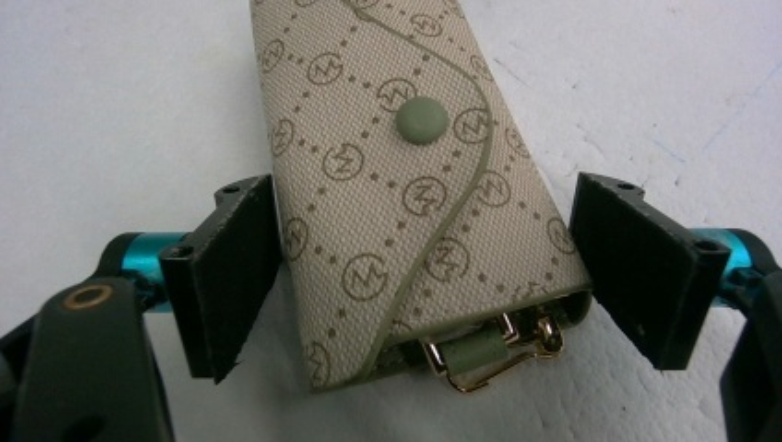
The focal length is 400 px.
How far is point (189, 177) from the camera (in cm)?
10.7
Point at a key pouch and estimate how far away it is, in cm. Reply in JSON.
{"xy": [406, 185], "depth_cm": 7.3}
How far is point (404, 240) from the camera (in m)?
0.069
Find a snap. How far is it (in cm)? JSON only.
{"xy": [423, 122], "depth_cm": 7.5}
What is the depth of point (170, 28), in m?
0.131
